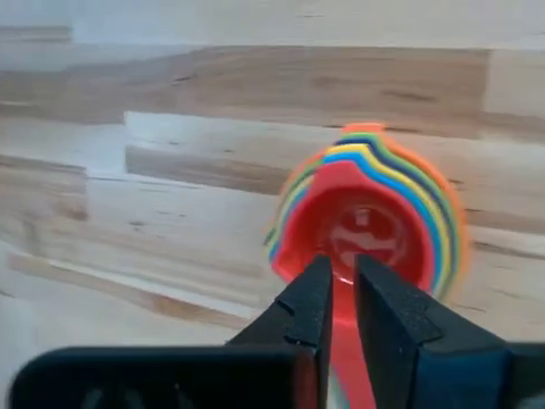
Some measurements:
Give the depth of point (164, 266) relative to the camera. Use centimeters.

From where the picture was taken, point (164, 266) is about 28.0cm away.

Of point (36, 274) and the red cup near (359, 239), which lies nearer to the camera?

Comparing point (36, 274) and the red cup near (359, 239), the smaller distance from the camera belongs to the red cup near (359, 239).

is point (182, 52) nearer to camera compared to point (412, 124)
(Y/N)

N

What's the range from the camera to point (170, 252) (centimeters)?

The picture puts point (170, 252) at a depth of 27.5cm.

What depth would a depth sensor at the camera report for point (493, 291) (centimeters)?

Point (493, 291) is at a depth of 18.5cm.

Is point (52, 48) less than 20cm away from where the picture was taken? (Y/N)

N

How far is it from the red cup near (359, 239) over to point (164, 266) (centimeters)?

The estimated distance from point (164, 266) to the red cup near (359, 239) is 17.6cm.

